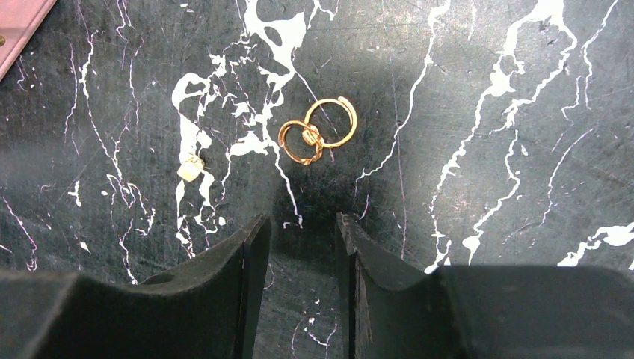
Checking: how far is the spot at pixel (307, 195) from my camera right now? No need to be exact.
Roughly 6in from the viewpoint.
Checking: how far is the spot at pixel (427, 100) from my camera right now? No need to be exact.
Roughly 5in from the viewpoint.
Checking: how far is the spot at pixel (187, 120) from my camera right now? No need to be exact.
Roughly 6in from the viewpoint.
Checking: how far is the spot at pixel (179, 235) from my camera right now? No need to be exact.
Roughly 7in from the viewpoint.
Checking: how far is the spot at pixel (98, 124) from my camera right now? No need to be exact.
Roughly 7in from the viewpoint.
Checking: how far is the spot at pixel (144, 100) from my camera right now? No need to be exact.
Roughly 6in from the viewpoint.
